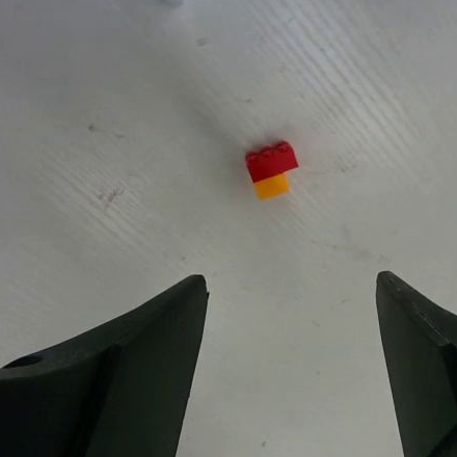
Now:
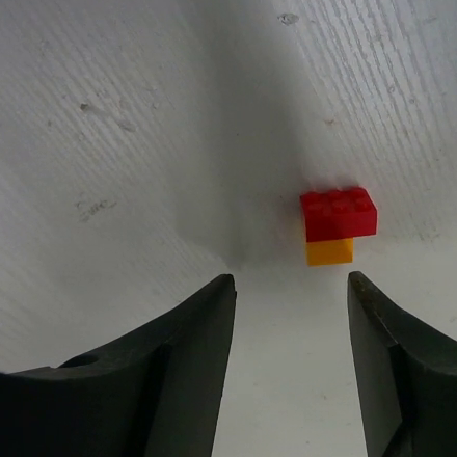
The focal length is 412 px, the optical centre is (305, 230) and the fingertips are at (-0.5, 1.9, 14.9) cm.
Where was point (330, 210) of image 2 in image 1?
[262, 157]
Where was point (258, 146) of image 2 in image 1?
[206, 128]
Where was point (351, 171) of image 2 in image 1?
[274, 131]
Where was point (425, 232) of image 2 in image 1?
[343, 165]
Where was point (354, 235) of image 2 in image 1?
[283, 170]
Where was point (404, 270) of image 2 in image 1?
[339, 198]
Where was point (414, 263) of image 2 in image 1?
[344, 191]
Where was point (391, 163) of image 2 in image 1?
[299, 119]
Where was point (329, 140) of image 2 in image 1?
[253, 113]
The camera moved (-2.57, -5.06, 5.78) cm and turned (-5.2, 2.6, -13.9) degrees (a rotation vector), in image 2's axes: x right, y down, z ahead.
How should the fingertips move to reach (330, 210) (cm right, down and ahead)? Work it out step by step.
Same point in image 1: (262, 157)
Lens distortion: small
Without the rotation = (262, 157) rotated by (5.2, -2.6, 13.9) degrees = (266, 107)
Parallax in y = 107 - 210 = -103 px
Pixels from centre = 107 - 230 = -123 px
Depth = (focal length * move down - pixels from centre * move ahead) / parallax = (412 * (-5.06) - (-123) * 5.78) / (-103) = (-2084.72 - (-710.94)) / (-103) = -1373.78 / (-103) = 13.3 cm
Right of the camera = (x - centre x) * depth / focal length = (330 - 305) * 13.3 / 412 = 0.8 cm
Down from the camera = (y - centre y) * depth / focal length = (210 - 230) * 13.3 / 412 = -0.6 cm
From the fingertips = (right, down, depth) - fingertips = (0.8, -0.6, 13.3) - (-0.5, 1.9, 14.9) = (1.3, -2.5, -1.6) cm
Between the fingers? no
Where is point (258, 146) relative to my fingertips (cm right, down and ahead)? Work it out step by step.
Same point in image 1: (206, 128)
Lens distortion: small
Without the rotation = (206, 128) rotated by (5.2, -2.6, 13.9) degrees = (216, 62)
Parallax in y = 62 - 146 = -84 px
Pixels from centre = 62 - 230 = -168 px
Depth = (focal length * move down - pixels from centre * move ahead) / parallax = (412 * (-5.06) - (-168) * 5.78) / (-84) = (-2084.72 - (-971.04)) / (-84) = -1113.68 / (-84) = 13.3 cm
Right of the camera = (x - centre x) * depth / focal length = (258 - 305) * 13.3 / 412 = -1.5 cm
Down from the camera = (y - centre y) * depth / focal length = (146 - 230) * 13.3 / 412 = -2.7 cm
From the fingertips = (right, down, depth) - fingertips = (-1.5, -2.7, 13.3) - (-0.5, 1.9, 14.9) = (-1.0, -4.6, -1.6) cm
Between the fingers? no
